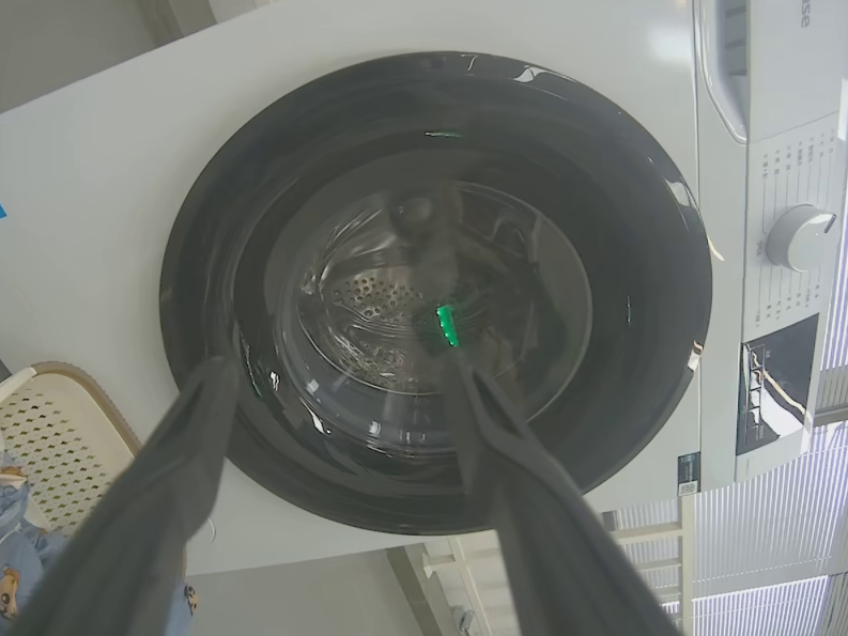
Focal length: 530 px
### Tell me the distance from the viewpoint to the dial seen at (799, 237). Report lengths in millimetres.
434 millimetres from the camera.

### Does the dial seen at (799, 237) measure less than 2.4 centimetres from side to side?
No.

